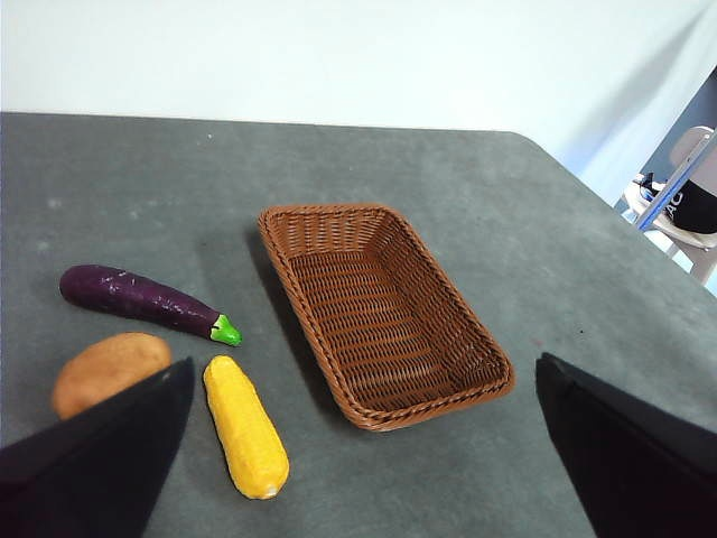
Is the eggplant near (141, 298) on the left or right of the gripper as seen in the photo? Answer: left
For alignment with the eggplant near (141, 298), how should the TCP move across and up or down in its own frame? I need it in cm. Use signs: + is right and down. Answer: -20.9, 11.8
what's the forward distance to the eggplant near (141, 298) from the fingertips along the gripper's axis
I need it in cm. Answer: 31.8
